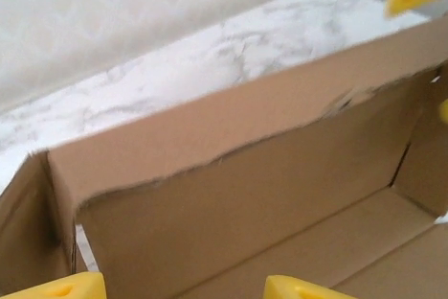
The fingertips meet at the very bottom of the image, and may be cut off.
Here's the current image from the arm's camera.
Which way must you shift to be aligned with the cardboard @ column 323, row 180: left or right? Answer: right
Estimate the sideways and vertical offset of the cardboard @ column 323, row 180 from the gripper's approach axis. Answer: Right 10.1 cm; down 6.8 cm.
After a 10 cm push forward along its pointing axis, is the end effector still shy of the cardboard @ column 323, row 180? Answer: Yes.
